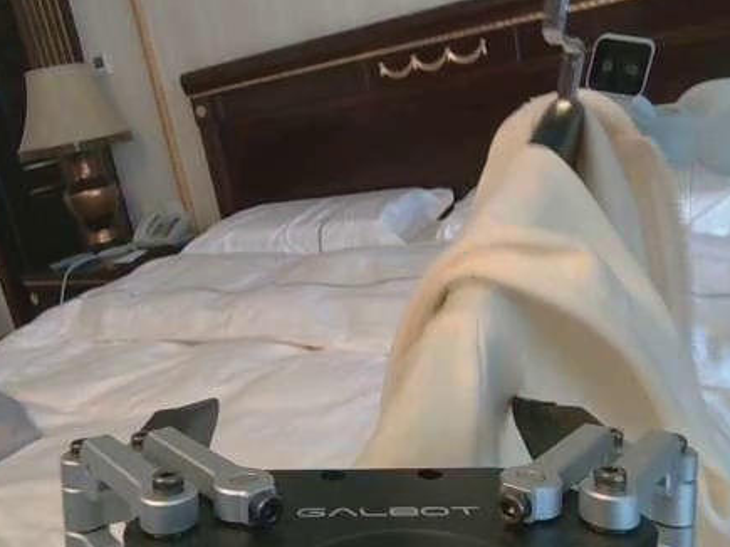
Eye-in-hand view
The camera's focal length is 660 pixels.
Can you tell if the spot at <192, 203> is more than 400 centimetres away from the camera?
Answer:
No
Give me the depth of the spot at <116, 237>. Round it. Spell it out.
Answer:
Two hundred fifty-eight centimetres
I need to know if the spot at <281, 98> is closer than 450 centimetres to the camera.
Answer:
Yes
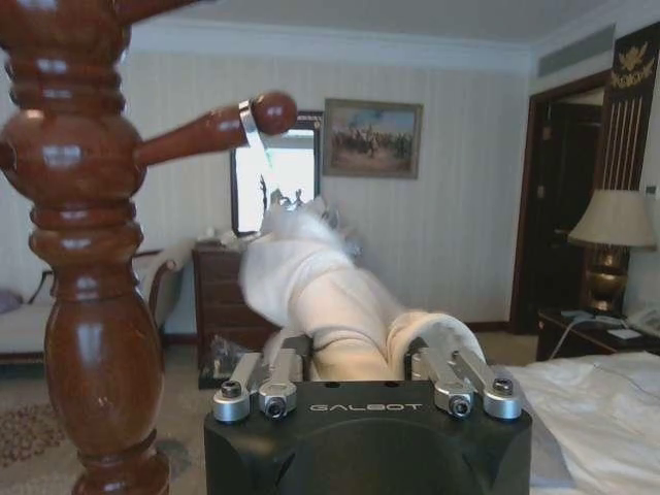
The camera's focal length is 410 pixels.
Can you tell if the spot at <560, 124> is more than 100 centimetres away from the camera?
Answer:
Yes
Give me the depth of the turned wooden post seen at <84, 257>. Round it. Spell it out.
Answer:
Twenty-seven centimetres
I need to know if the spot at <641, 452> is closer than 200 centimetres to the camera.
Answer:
Yes
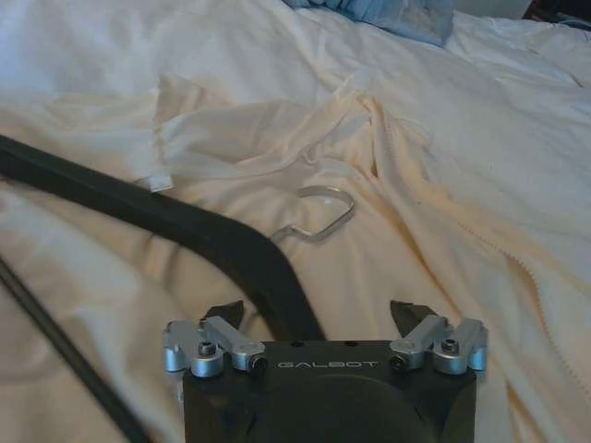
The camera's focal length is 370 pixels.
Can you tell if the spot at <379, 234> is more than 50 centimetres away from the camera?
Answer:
No
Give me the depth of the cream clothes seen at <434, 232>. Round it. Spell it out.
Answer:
Twenty-seven centimetres
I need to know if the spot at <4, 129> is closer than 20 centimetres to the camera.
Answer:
No
